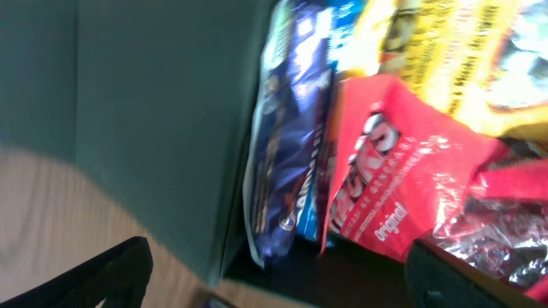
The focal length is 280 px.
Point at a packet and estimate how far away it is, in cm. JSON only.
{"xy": [295, 72], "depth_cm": 11.9}
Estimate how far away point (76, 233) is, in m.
0.26
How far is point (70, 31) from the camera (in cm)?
21.4
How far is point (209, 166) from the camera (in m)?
0.13
